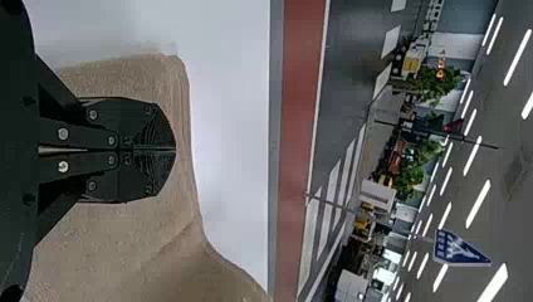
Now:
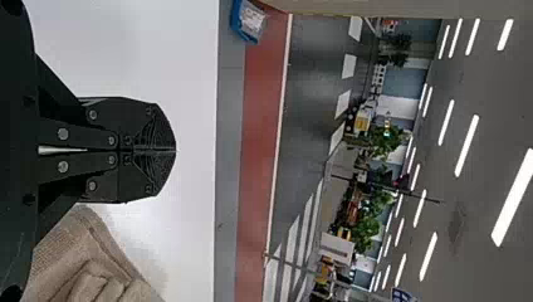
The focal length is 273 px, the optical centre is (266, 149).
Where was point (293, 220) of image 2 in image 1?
[334, 164]
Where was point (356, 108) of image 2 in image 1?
[405, 48]
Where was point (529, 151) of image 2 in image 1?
out of view
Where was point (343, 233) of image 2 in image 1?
[385, 180]
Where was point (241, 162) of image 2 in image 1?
[282, 100]
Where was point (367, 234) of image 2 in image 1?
[410, 183]
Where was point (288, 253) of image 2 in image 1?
[329, 194]
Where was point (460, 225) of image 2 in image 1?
[521, 172]
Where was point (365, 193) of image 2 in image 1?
[409, 142]
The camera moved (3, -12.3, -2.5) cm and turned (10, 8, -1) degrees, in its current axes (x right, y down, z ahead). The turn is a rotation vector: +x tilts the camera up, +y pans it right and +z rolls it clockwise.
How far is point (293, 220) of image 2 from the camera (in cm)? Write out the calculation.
In image 1: (334, 164)
Lens distortion: small
With the camera's turn undone = (334, 164) rotated by (-10, -8, 1) degrees = (295, 213)
Disparity in y = 213 - 220 = -7 px, too small to triangulate
Depth ≈ 475.9 cm
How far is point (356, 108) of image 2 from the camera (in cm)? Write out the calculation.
In image 1: (405, 48)
Lens distortion: small
With the camera's turn undone = (405, 48) rotated by (-10, -8, 1) degrees = (356, 105)
Disparity in y = 105 - 108 = -3 px, too small to triangulate
Depth ≈ 952.9 cm
